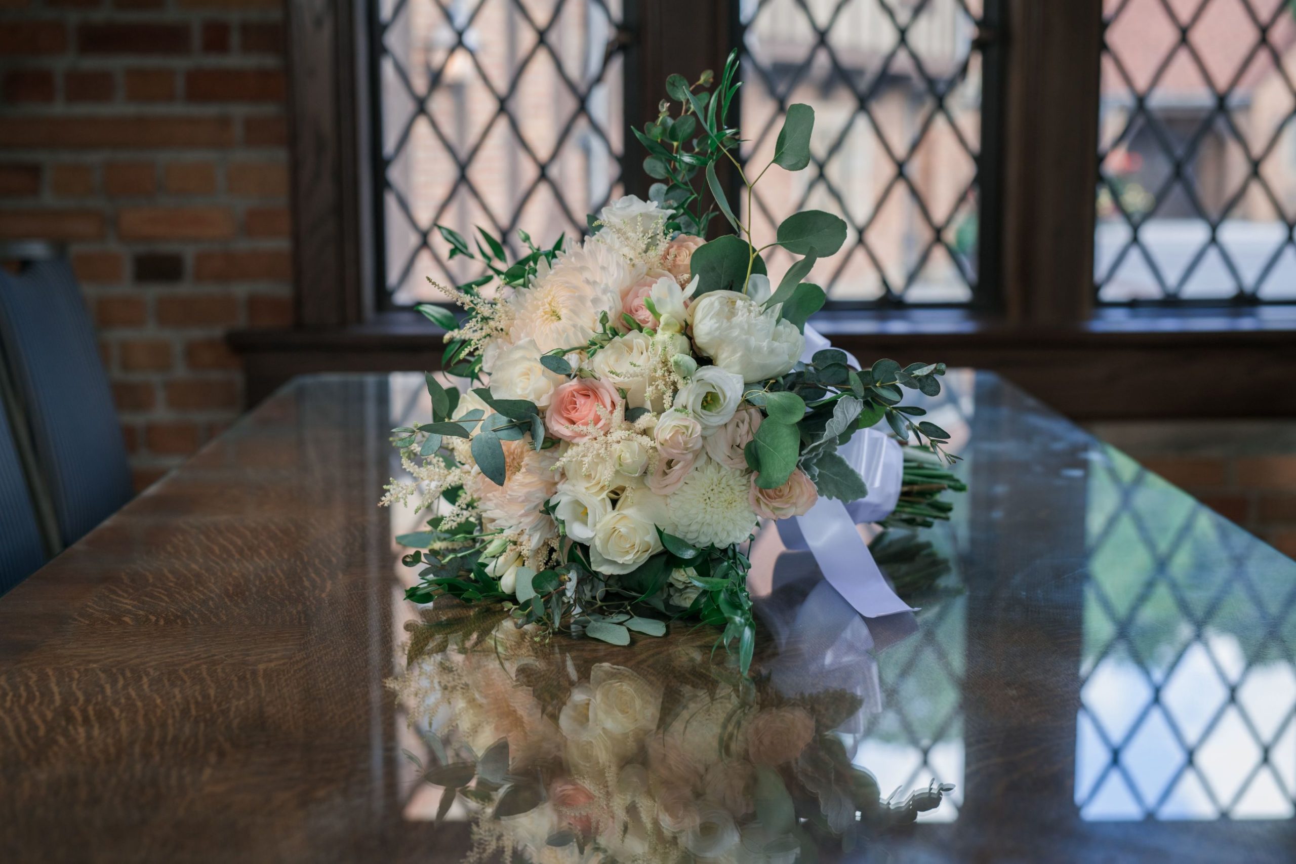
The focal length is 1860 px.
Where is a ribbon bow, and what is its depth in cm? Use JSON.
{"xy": [845, 516], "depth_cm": 144.8}
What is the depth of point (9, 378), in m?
2.08
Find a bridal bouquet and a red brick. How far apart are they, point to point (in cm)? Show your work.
Bridal bouquet: at (647, 403), depth ≈ 128.5 cm
Red brick: at (175, 223), depth ≈ 313.2 cm
Difference in the image plane ≈ 86.2 cm
Depth difference = 313.2 − 128.5 = 184.7 cm
Distance = √(difference in the image plane² + depth difference²) = √(86.2² + 184.7²) = 203.8 cm
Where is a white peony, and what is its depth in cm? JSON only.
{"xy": [570, 297], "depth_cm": 130.7}
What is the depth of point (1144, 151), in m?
3.33
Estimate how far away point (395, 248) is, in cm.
331.1
